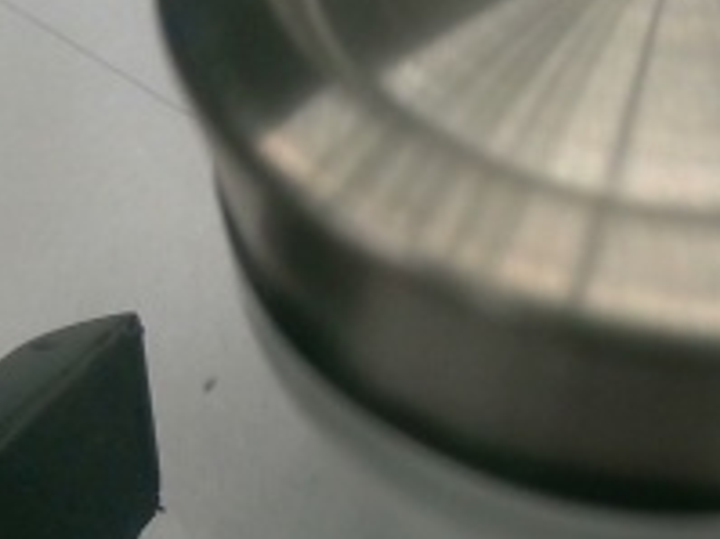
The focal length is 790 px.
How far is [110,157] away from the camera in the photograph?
0.20 metres

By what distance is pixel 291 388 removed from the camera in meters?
0.15

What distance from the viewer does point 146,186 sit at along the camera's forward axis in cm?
18.9

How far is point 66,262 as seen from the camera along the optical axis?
17.9cm

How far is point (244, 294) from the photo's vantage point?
16.5 cm

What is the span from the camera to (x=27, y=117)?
20.8cm

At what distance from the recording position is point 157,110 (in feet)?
0.67

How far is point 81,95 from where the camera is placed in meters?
0.21

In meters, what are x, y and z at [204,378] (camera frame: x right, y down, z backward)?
(-0.030, 0.021, -0.157)

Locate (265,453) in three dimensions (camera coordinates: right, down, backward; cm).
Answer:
(-1.7, 3.4, -14.6)

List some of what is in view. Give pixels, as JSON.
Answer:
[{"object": "brushed steel lid", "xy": [682, 59]}]

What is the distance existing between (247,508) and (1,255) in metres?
0.09
